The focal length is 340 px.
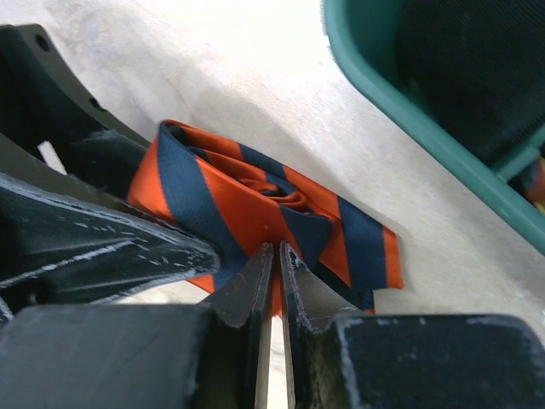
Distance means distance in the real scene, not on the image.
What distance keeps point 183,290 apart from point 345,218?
0.12m

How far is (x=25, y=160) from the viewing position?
4.37 inches

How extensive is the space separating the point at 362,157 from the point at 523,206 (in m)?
0.10

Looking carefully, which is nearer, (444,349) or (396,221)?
(444,349)

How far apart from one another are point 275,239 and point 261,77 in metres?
0.09

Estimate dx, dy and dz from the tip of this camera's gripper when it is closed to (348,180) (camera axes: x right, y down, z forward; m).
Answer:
(0.035, -0.032, 0.015)

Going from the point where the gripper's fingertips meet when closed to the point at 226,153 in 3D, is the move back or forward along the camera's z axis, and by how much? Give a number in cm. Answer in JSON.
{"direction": "forward", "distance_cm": 1.9}

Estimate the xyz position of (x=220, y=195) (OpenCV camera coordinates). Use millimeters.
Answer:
(-23, -6, 133)

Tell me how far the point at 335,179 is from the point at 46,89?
0.452 ft

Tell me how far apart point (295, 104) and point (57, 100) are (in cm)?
11.0

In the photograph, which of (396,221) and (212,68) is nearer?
(396,221)

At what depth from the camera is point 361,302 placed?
8.4 cm

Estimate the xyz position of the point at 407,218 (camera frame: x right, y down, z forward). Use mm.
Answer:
(59, 4, 155)

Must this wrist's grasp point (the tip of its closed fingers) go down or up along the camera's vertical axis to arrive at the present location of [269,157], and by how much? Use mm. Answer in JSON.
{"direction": "up", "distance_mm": 45}

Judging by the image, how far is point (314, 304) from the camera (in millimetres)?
83

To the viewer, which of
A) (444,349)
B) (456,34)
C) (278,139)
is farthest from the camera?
(278,139)

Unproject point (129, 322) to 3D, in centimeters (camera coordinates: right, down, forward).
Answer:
(-1.6, 1.2, 3.5)

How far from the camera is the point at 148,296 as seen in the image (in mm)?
233

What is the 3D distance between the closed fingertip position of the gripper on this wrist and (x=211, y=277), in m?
0.03

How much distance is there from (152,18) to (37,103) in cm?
9.5

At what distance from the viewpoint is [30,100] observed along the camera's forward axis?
14.8cm

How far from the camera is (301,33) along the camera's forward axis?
0.17 metres

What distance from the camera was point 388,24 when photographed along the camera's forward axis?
102mm

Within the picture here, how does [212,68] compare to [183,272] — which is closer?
[183,272]

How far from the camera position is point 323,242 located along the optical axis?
15.2 centimetres

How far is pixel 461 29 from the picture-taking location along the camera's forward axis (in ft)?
0.30

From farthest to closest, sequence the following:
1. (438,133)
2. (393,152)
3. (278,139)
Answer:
(278,139), (393,152), (438,133)
